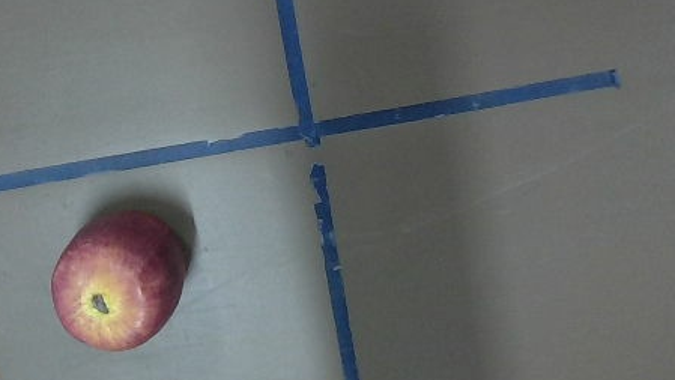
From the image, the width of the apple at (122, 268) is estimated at 0.07 m.
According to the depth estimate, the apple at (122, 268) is 0.38 m from the camera.
